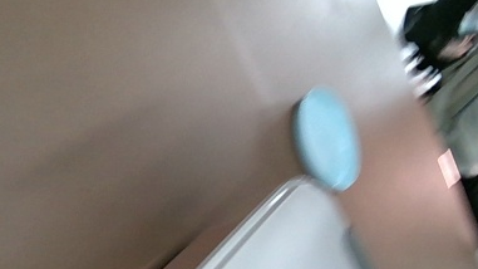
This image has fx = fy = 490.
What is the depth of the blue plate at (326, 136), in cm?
88.1
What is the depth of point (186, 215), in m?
0.579
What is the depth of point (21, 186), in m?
0.435
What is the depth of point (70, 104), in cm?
49.5
